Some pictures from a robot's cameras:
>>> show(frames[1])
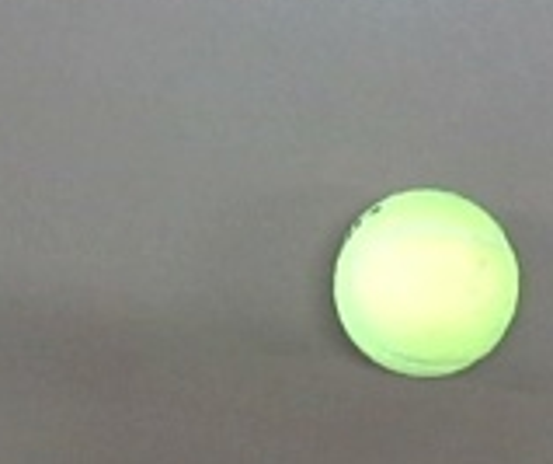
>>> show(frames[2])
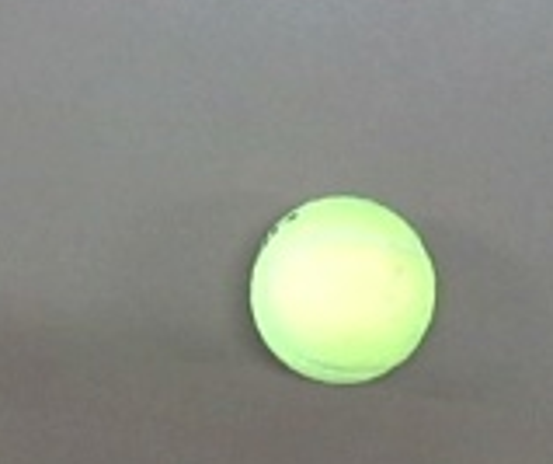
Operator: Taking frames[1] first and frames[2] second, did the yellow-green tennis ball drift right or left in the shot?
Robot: Left
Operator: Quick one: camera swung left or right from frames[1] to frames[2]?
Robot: Right
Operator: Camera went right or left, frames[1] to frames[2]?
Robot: Right
